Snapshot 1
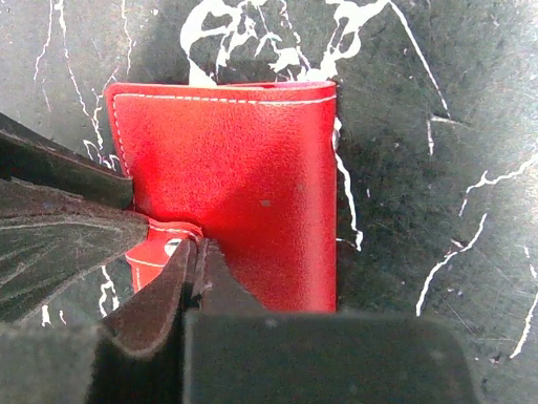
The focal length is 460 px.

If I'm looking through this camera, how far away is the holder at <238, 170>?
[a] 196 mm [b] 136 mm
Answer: b
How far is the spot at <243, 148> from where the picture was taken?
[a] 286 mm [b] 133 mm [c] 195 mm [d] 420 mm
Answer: b
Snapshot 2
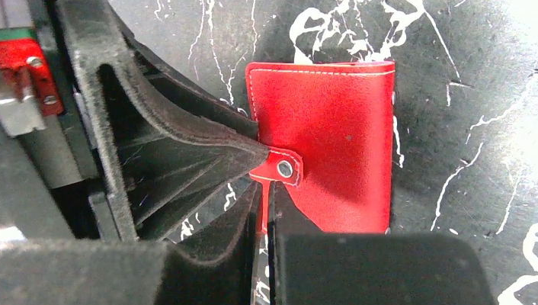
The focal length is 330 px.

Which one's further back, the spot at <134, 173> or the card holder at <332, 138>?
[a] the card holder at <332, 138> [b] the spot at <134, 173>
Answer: a
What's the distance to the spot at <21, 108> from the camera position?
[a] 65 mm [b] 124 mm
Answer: a
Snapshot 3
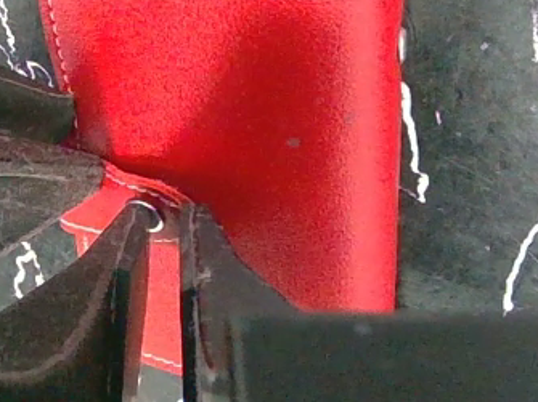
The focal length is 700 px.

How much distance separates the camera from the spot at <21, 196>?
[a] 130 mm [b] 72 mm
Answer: a
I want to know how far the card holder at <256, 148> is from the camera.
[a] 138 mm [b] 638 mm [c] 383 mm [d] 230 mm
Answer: a
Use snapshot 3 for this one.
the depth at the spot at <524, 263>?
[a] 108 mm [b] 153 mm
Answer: b
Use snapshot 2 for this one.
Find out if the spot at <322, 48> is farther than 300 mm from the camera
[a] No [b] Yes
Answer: a
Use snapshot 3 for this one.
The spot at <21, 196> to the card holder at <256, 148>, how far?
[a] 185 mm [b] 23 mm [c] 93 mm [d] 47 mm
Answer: d
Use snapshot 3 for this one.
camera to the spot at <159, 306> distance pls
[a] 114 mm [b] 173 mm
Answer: b
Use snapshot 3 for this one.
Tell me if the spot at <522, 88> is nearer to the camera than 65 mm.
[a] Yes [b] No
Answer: b
